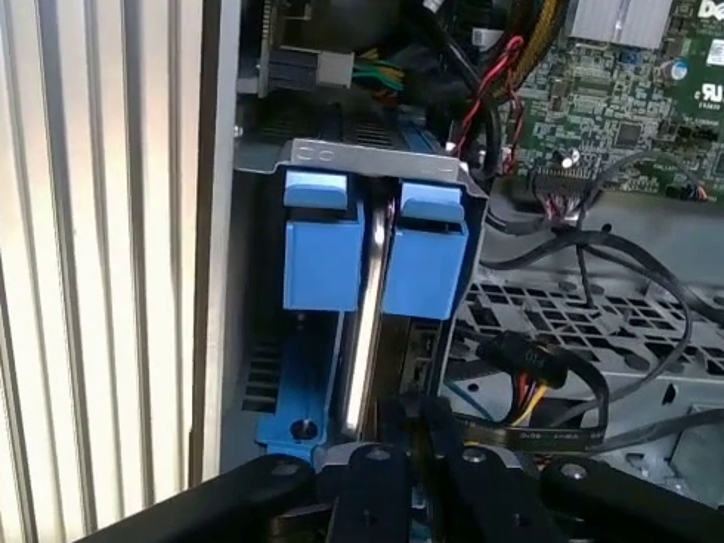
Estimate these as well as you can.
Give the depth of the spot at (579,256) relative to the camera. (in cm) 30.6
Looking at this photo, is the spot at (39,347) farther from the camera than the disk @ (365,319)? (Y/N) Y
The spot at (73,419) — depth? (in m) 0.375
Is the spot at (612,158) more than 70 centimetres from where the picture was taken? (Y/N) N
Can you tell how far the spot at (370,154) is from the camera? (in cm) 15.1
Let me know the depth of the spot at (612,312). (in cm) 31.2
